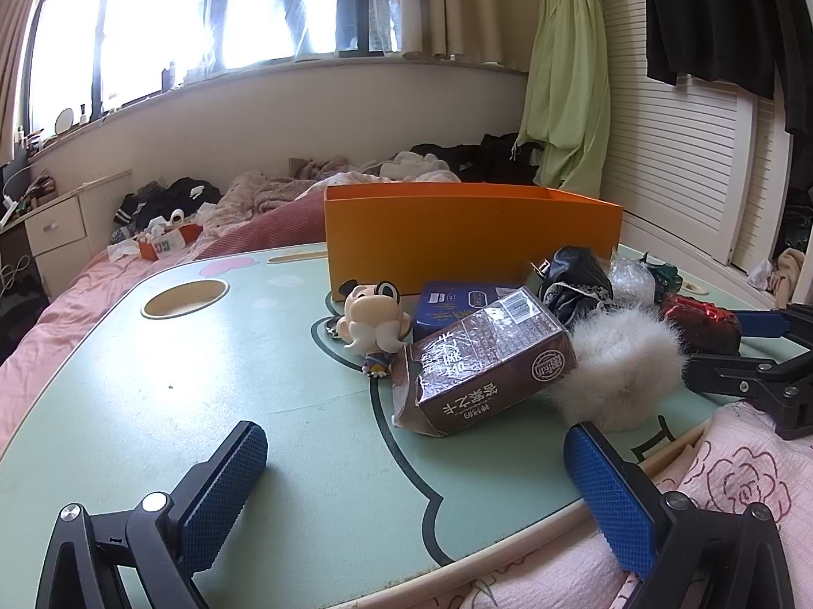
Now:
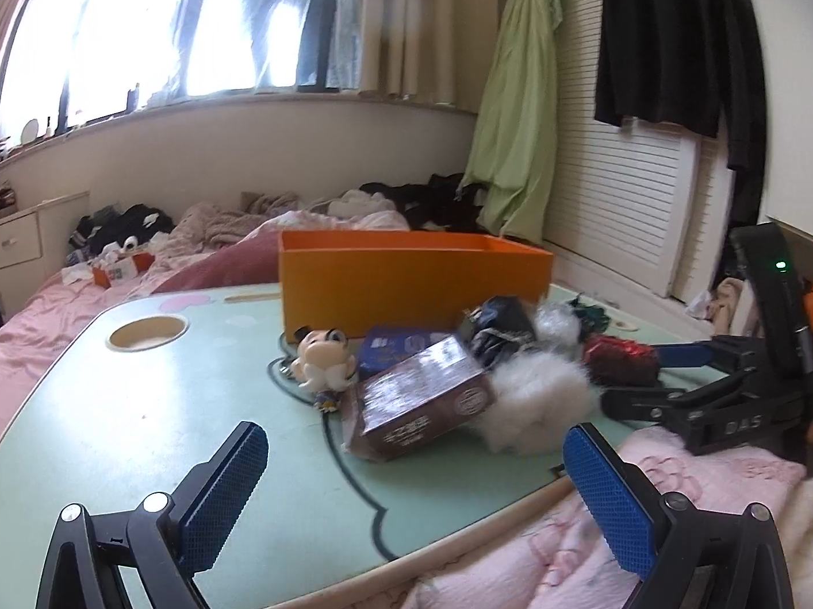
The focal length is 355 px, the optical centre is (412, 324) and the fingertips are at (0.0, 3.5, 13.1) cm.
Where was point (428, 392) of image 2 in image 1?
[496, 354]
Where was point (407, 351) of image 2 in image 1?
[469, 307]
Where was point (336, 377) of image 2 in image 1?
[387, 336]
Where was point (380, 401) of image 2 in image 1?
[438, 365]
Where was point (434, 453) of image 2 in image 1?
[502, 427]
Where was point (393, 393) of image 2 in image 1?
[454, 355]
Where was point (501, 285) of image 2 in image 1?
[568, 238]
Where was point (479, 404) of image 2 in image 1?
[558, 368]
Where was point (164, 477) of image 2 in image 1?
[184, 455]
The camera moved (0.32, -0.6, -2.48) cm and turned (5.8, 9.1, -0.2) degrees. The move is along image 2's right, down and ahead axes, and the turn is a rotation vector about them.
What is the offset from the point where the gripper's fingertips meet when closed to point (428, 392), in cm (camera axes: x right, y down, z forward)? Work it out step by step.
Match in image 1: (496, 354)
Lens distortion: too large to triangulate
Estimated depth ≈ 14.6 cm
Right of the camera = (x − centre x) × depth ÷ focal length = (428 − 412) × 14.6 ÷ 355 = 0.7 cm
Down from the camera = (y − centre y) × depth ÷ focal length = (392 − 324) × 14.6 ÷ 355 = 2.8 cm
From the fingertips = (right, down, depth) − fingertips = (0.7, 2.8, 14.6) − (0.0, 3.5, 13.1) = (0.7, -0.7, 1.5) cm
Would the fingertips close on that exact spot? no
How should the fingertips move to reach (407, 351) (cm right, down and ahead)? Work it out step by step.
Match in image 1: (469, 307)
Lens distortion: small
Corrected for the turn = (469, 307) rotated by (-5.8, -9.1, 0.2) degrees = (412, 343)
Shift in y = 343 − 351 = -8 px, too small to triangulate
Estimated depth ≈ 20.0 cm
Right of the camera = (x − centre x) × depth ÷ focal length = (407 − 412) × 20.0 ÷ 355 = -0.3 cm
Down from the camera = (y − centre y) × depth ÷ focal length = (351 − 324) × 20.0 ÷ 355 = 1.5 cm
From the fingertips = (right, down, depth) − fingertips = (-0.3, 1.5, 20.0) − (0.0, 3.5, 13.1) = (-0.3, -2.0, 6.9) cm
Would the fingertips close on that exact spot? no
